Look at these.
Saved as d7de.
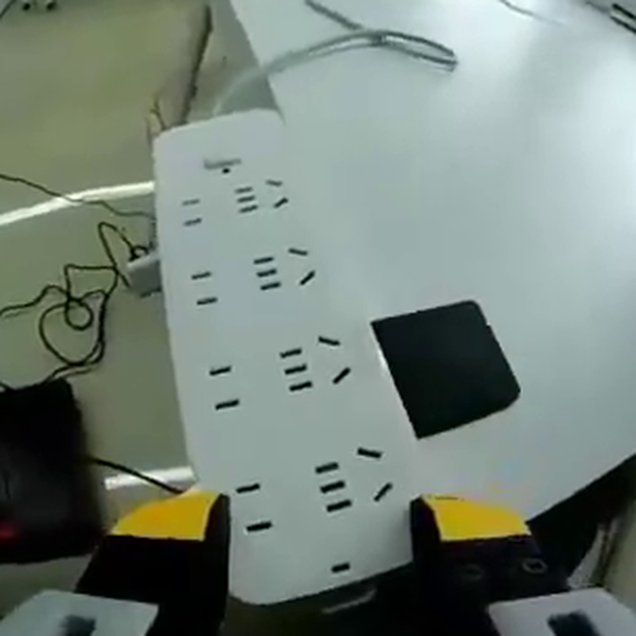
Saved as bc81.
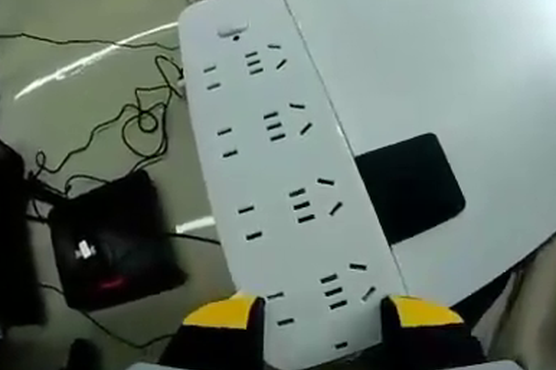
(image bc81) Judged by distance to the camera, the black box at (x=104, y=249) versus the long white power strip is farther.
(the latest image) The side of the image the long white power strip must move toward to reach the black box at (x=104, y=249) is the left.
